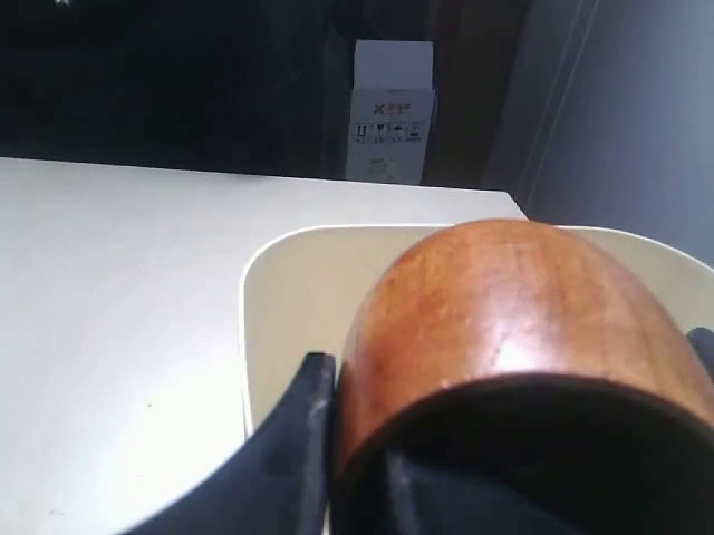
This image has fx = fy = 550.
From the viewpoint of this photo, pixel (x=572, y=470) is 123 mm away.
The depth offset of pixel (x=192, y=415) relative to pixel (x=608, y=269) is 238 mm.
From the viewpoint of this photo, the brown cup @ (x=513, y=313) is 84 mm away.
From the viewpoint of this photo, pixel (x=692, y=221) is 886 mm away.
